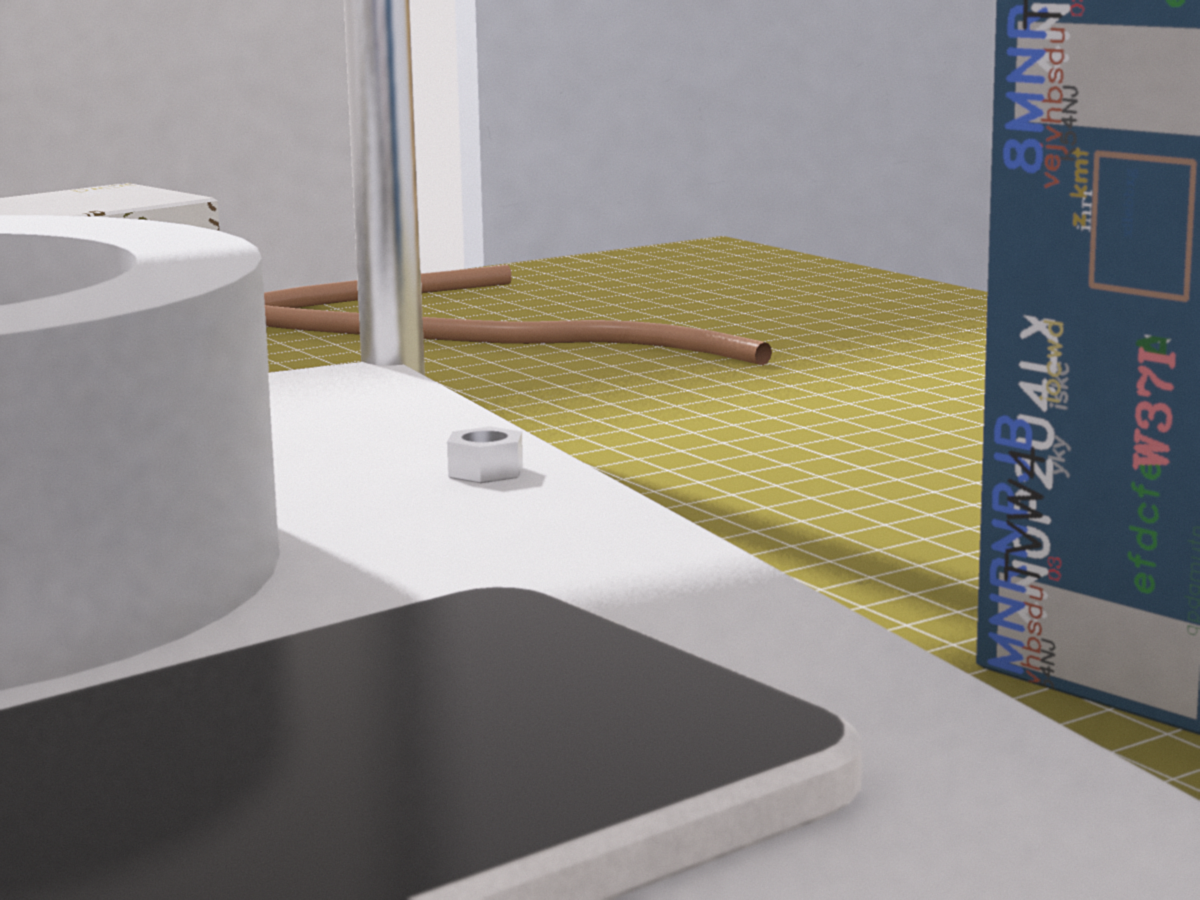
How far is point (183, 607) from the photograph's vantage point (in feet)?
0.980

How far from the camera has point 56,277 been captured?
1.150 ft

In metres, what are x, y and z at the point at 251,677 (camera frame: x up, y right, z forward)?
(-0.028, -0.043, 0.261)

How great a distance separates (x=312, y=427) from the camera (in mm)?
415

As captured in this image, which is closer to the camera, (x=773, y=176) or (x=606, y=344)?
(x=606, y=344)

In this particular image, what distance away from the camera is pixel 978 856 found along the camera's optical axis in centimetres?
22.8

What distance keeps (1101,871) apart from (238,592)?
140 millimetres

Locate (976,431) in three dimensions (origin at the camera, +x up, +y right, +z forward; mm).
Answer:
(4, 82, 459)

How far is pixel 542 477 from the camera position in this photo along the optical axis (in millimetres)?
377

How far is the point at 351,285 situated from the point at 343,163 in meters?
0.332

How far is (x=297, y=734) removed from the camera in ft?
0.798

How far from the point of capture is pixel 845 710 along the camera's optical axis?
0.882 feet

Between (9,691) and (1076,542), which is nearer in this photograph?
(9,691)

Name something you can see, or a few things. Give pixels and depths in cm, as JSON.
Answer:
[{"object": "nut", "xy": [485, 454], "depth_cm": 37.3}]

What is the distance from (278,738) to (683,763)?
47 mm

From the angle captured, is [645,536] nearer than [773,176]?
Yes

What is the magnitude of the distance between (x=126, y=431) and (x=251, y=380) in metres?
0.031

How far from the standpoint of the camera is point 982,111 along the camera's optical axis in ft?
5.990
